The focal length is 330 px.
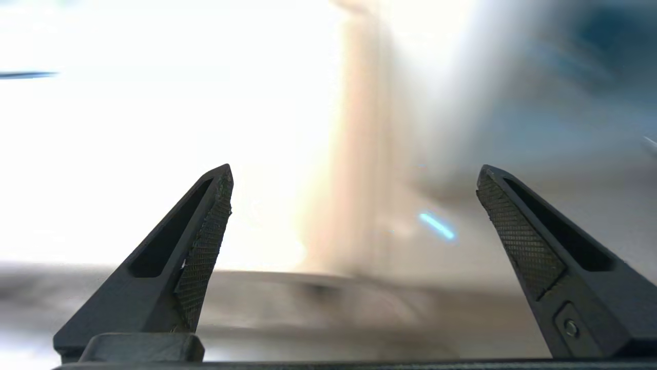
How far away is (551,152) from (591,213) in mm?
97

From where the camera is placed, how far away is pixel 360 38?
0.381 meters

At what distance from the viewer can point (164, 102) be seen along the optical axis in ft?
1.737

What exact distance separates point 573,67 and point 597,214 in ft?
0.635

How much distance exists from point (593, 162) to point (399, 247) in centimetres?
27.2

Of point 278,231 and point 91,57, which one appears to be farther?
point 91,57

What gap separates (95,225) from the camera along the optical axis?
42.1 centimetres

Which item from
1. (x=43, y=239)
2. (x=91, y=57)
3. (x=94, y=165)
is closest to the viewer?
(x=43, y=239)

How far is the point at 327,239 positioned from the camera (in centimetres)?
41.4

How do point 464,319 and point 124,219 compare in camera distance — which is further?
point 124,219

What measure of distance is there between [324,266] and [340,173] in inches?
5.18

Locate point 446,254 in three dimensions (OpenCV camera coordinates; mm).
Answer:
(144, 79, 408)

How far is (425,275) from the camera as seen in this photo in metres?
0.396

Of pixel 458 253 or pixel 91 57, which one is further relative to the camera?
pixel 91 57

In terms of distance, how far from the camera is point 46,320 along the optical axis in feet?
1.231

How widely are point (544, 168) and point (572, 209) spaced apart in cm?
7.2

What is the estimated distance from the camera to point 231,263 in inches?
15.67

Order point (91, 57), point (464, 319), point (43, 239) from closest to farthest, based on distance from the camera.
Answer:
point (464, 319) < point (43, 239) < point (91, 57)

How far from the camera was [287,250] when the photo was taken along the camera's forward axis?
0.406 metres

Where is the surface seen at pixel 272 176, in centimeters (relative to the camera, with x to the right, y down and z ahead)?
(-7.5, -1.8, 45.9)

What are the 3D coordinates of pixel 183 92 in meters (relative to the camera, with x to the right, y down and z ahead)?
(-0.232, -0.156, 0.539)

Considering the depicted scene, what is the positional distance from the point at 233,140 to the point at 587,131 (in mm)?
481

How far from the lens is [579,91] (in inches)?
17.51
